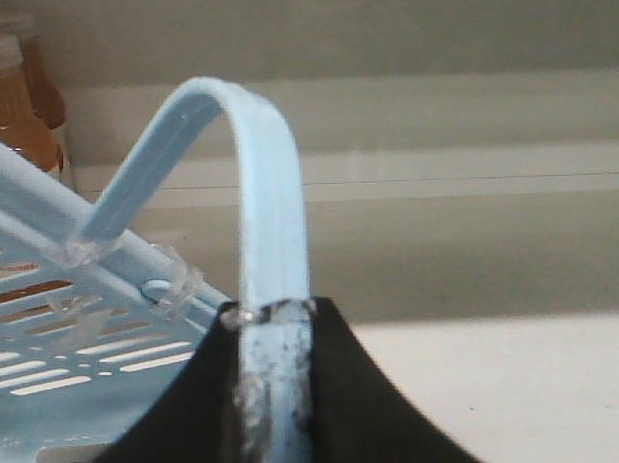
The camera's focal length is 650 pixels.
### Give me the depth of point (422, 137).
0.640 meters.

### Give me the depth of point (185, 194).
0.624 meters.

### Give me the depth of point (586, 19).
0.594 meters.

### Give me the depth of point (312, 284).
0.511 meters.

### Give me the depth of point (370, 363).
0.099 meters.

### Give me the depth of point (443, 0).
0.568 meters.

